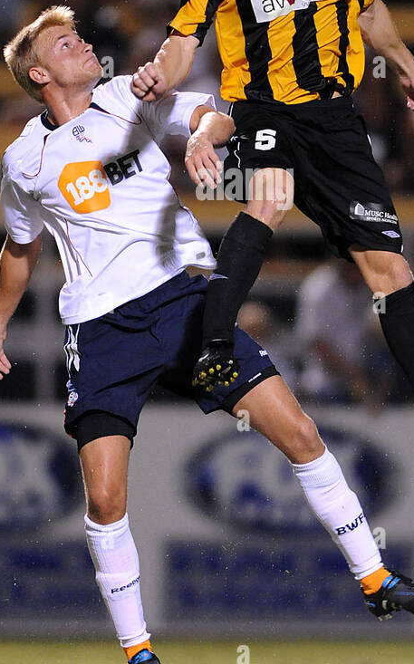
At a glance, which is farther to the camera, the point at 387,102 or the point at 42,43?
the point at 387,102

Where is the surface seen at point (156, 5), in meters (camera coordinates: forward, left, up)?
(10.25, 0.32, 2.04)

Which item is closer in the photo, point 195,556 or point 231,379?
point 231,379

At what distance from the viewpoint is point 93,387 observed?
5.94 meters

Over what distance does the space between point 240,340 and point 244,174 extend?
622 millimetres

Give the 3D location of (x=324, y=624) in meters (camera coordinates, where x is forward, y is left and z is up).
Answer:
(9.49, -0.67, -1.66)

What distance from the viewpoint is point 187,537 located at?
947 cm

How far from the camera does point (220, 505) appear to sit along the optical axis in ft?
31.1

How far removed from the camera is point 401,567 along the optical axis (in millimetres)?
9423

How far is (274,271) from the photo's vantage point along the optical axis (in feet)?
31.8

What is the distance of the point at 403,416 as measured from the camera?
9416mm

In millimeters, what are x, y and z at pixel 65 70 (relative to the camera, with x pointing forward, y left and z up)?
(6074, 524, 969)

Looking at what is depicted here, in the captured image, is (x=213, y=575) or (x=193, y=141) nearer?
(x=193, y=141)

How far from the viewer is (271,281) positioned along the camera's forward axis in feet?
30.7

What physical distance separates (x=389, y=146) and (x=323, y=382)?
1.42m

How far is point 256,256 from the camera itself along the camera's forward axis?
5.90 m

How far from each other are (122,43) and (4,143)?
1124 mm

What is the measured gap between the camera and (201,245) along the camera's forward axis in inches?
246

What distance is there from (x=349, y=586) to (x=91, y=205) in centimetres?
411

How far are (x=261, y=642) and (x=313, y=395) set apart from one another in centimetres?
141

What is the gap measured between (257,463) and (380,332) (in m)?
1.03
